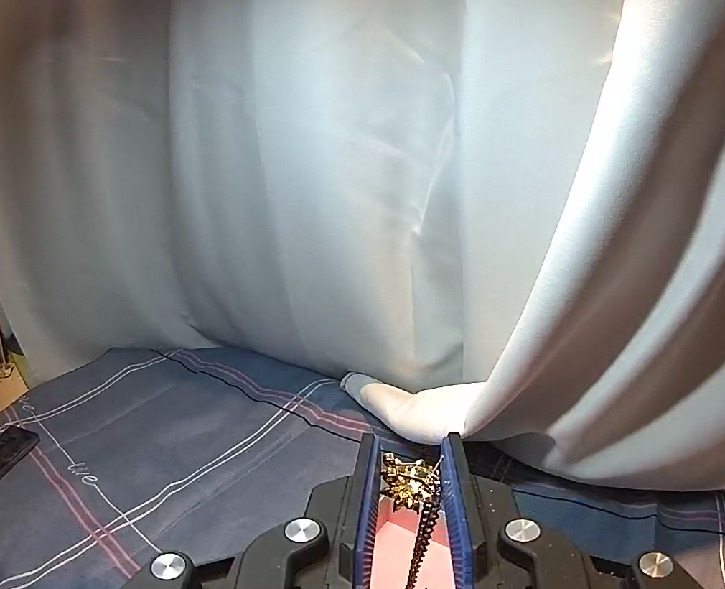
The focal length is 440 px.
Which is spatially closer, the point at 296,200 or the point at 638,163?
the point at 638,163

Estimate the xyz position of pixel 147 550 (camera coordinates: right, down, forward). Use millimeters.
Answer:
(-223, 246, 349)

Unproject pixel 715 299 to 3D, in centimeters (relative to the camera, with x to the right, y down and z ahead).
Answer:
(27.1, -0.2, 26.2)

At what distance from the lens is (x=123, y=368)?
702 millimetres

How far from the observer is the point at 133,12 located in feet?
1.513

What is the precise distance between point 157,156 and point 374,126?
346 millimetres

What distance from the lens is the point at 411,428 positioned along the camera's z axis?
462 millimetres

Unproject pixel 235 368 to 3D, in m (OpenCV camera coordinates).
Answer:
(-0.218, 0.122, 0.722)

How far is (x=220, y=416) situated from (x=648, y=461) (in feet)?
1.793

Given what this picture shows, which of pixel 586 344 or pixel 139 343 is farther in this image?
pixel 139 343

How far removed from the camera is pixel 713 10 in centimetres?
15.7

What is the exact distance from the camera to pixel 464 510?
0.081 metres

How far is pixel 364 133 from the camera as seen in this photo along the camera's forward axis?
445mm

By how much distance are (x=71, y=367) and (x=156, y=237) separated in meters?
0.301

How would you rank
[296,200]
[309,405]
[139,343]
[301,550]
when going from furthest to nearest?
[139,343], [309,405], [296,200], [301,550]

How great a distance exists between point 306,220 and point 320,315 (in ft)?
0.465

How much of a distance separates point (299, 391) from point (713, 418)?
551mm

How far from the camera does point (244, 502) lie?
1.427ft

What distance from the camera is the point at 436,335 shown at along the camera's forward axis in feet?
1.823

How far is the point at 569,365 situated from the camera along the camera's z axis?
1.086ft

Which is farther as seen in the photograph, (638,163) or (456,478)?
(638,163)

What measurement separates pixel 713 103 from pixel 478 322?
1.026 ft

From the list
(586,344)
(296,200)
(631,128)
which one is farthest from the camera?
(296,200)
